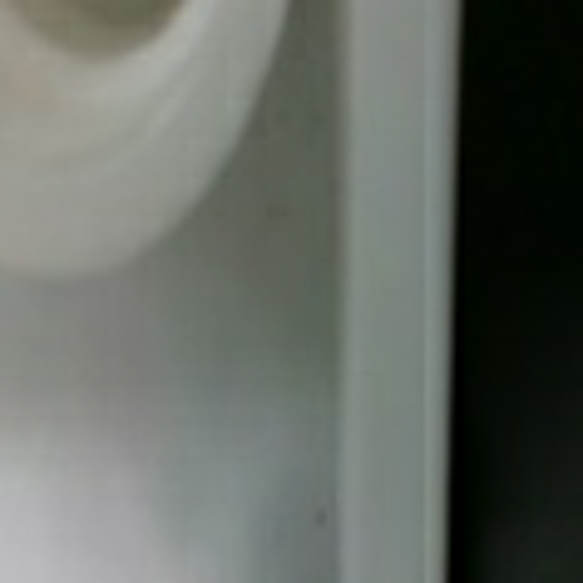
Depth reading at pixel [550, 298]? 0.079 metres
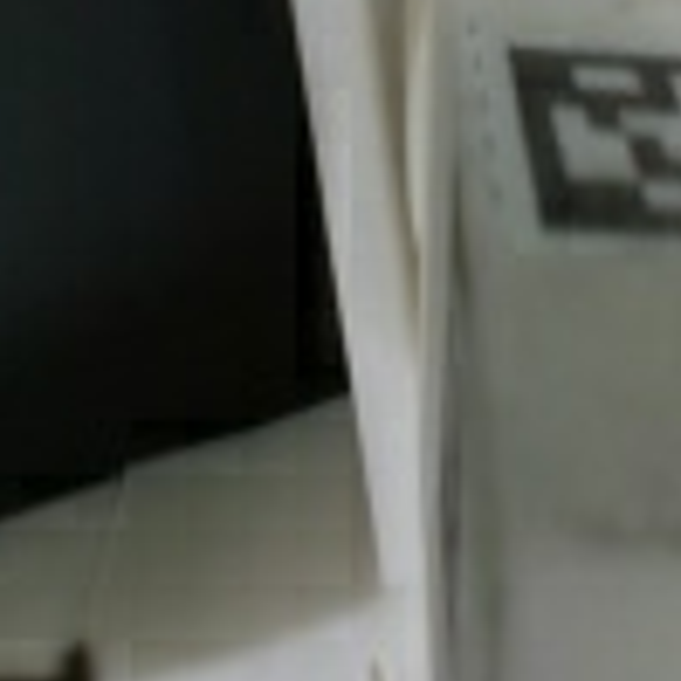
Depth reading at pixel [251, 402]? 0.151 metres
